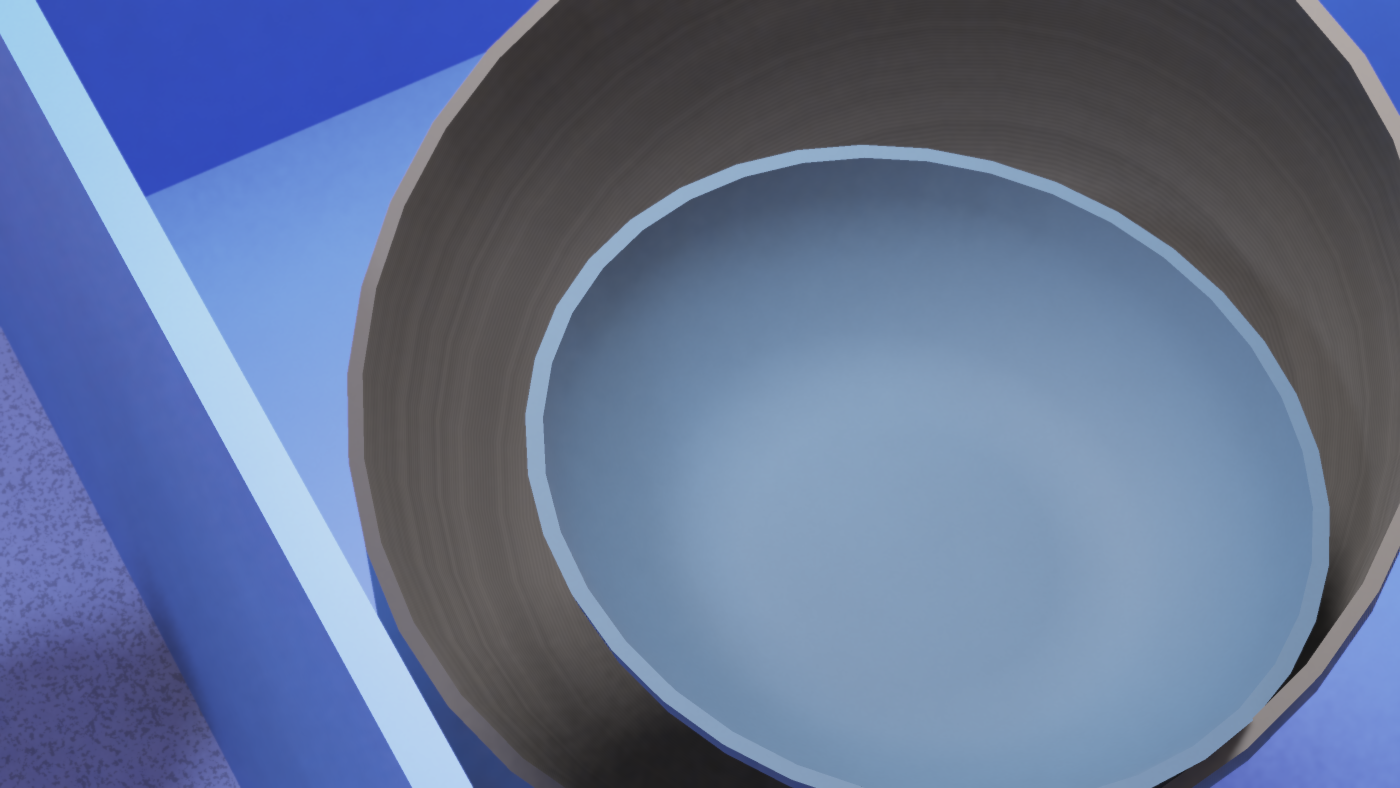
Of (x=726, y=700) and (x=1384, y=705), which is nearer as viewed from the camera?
(x=726, y=700)

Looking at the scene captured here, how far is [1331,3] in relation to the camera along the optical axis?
2.933ft

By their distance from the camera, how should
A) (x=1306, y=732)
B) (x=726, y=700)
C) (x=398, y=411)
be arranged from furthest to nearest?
(x=1306, y=732), (x=398, y=411), (x=726, y=700)

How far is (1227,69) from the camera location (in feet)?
2.41

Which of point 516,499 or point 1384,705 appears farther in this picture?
point 1384,705

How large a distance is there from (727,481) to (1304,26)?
0.13m

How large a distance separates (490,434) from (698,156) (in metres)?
0.07

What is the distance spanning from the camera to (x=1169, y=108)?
2.455ft

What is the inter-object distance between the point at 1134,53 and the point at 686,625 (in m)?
0.15

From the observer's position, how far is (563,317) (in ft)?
2.24

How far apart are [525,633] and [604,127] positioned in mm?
100

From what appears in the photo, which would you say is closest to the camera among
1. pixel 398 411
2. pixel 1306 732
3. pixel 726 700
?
pixel 726 700

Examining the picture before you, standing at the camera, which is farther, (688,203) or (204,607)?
(204,607)

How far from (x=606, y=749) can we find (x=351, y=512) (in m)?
0.18

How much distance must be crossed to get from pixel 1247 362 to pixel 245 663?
7.70 inches

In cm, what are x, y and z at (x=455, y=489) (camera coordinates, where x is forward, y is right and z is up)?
(73.9, -4.5, -1.8)

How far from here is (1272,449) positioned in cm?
69.8

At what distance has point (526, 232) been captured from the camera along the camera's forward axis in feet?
2.48

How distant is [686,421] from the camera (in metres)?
0.70

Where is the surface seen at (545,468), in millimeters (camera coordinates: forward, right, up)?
(663, -26, -12)

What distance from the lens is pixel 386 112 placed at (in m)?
0.95

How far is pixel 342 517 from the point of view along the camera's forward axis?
88.7cm

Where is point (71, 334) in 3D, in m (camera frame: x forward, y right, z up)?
(0.786, -0.124, 0.012)
